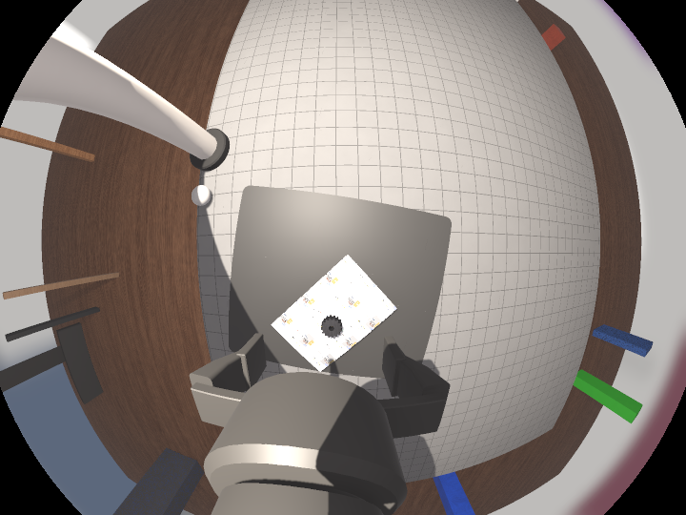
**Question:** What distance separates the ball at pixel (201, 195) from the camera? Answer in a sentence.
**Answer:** It's roughly 35.1 centimeters from the lens.

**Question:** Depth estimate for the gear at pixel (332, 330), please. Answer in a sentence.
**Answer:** The gear at pixel (332, 330) sits about 37.1 centimeters away.

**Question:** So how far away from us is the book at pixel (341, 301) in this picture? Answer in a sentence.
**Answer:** Its depth is about 38.6 centimeters.

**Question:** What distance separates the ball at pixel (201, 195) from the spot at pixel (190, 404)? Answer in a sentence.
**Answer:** It's about 183.0 centimeters.

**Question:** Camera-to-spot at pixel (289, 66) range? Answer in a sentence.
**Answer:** It's 36.8 centimeters away.

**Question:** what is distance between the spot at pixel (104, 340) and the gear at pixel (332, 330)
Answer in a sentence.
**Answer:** My estimate is 254.3 centimeters.

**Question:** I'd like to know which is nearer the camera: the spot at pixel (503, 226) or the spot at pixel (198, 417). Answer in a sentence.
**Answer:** The spot at pixel (503, 226) is in front.

